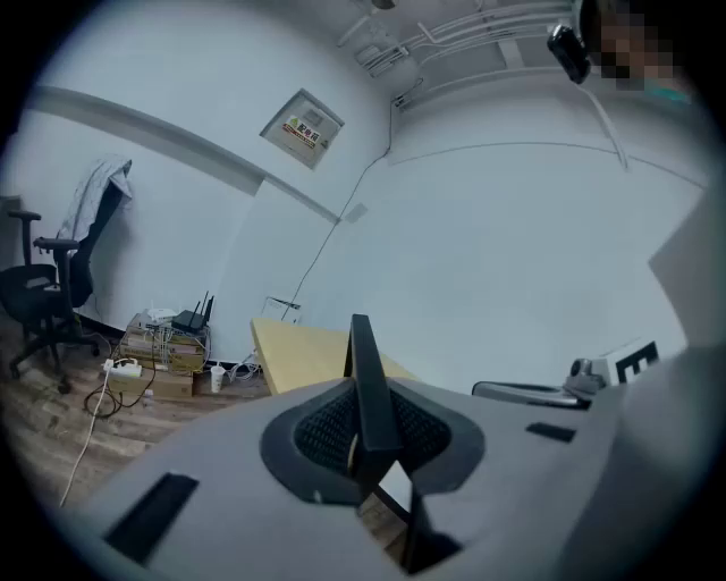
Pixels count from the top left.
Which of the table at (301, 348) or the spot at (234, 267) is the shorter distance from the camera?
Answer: the table at (301, 348)
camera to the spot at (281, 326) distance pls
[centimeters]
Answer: 64.9 cm
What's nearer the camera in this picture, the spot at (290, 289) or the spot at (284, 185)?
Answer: the spot at (284, 185)
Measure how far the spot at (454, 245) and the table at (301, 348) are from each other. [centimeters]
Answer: 81.2 cm
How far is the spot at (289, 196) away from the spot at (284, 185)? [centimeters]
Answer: 8.8 cm
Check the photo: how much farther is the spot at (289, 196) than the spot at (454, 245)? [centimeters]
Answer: 28.9 cm
